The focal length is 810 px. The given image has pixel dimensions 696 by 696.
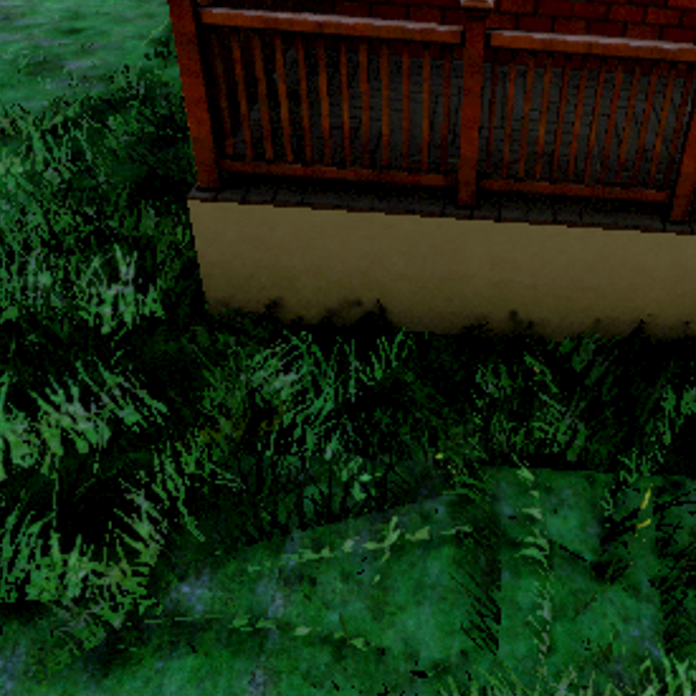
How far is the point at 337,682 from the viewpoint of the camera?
3172 mm

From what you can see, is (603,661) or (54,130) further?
(54,130)

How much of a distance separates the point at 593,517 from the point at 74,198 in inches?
157

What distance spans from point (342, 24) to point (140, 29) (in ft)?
17.1

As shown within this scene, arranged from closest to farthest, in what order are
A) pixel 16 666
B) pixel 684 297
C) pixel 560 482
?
pixel 16 666 → pixel 560 482 → pixel 684 297

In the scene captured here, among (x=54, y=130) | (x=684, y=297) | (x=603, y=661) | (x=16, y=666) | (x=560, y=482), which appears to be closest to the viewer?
(x=603, y=661)

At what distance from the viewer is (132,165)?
6.16 meters

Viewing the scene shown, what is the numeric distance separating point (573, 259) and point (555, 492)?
1216 mm

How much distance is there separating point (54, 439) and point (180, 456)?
1.88ft

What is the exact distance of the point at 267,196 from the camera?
4.23 metres

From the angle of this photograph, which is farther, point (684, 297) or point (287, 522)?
point (684, 297)

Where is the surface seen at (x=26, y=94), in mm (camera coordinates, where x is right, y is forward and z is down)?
(-2504, 6997, -2081)

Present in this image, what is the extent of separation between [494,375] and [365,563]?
1.39 meters

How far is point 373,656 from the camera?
3222 millimetres

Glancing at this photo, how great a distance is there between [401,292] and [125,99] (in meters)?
3.65

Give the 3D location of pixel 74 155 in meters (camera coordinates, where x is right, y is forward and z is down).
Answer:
(-1.90, 6.27, -1.43)

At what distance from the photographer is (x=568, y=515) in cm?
358

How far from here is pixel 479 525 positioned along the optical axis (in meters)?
3.59

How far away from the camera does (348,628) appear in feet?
10.9

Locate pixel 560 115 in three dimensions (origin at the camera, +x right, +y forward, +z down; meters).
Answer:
(1.02, 3.66, -1.11)

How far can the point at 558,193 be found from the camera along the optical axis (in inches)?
154

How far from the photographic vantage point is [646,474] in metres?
3.74
